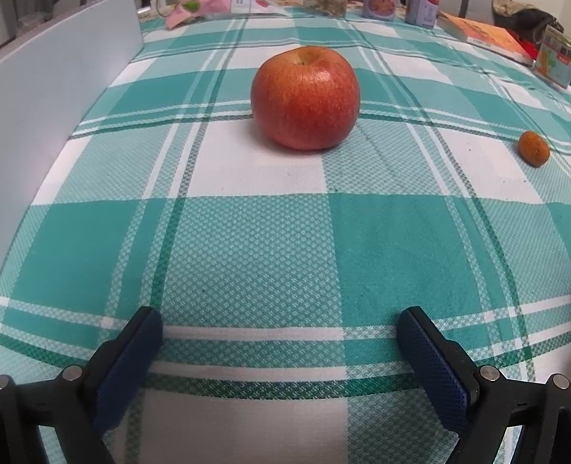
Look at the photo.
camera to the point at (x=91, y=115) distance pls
approximately 9 in
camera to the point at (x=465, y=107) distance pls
approximately 9 in
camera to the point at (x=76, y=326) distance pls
approximately 4 in
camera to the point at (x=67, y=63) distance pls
approximately 7 in
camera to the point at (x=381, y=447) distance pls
approximately 3 in
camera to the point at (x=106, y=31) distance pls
approximately 9 in
